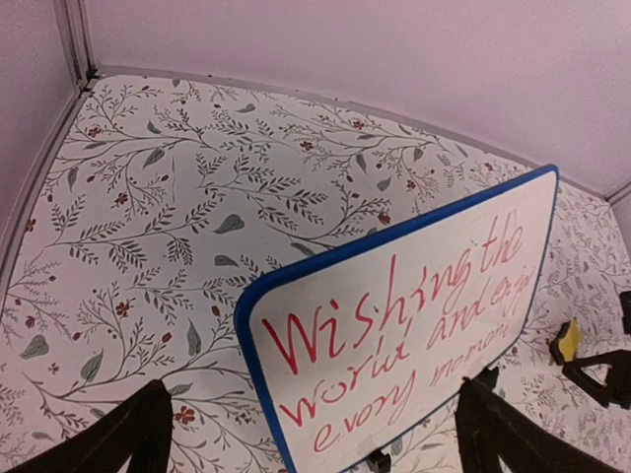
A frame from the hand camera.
Need the closer of the spot at pixel column 166, row 279 and the spot at pixel column 500, row 243 to the camera.
Options: the spot at pixel column 500, row 243 | the spot at pixel column 166, row 279
the spot at pixel column 500, row 243
Need the closer of the spot at pixel column 164, row 67 and the spot at pixel column 244, row 238 to the camera.
Options: the spot at pixel column 244, row 238 | the spot at pixel column 164, row 67
the spot at pixel column 244, row 238
Need the closer of the spot at pixel column 442, row 115 and the spot at pixel column 356, row 408 to the camera.
Options: the spot at pixel column 356, row 408 | the spot at pixel column 442, row 115
the spot at pixel column 356, row 408
